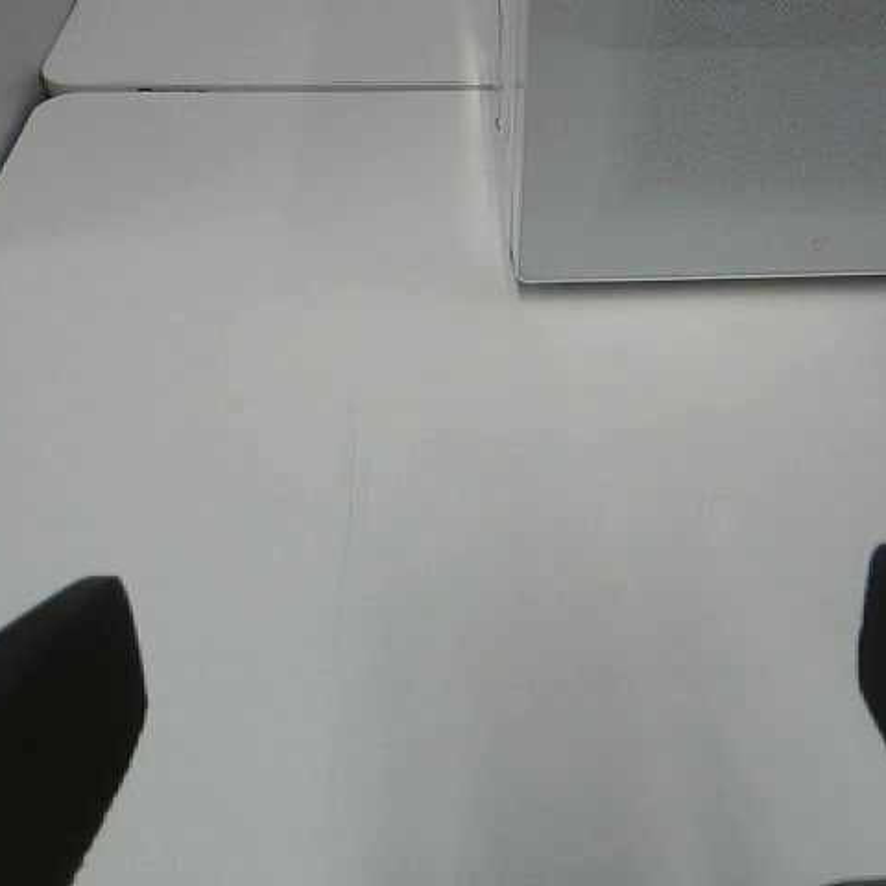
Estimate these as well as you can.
**Fingertips: closer than 800 mm to the microwave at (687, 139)? Reply YES or NO.**
YES

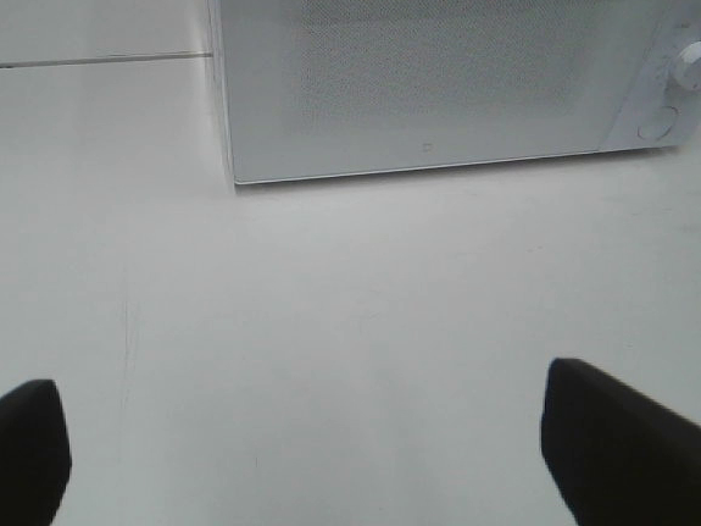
**Fingertips: closer than 600 mm to the microwave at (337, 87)? Reply YES or NO.**
YES

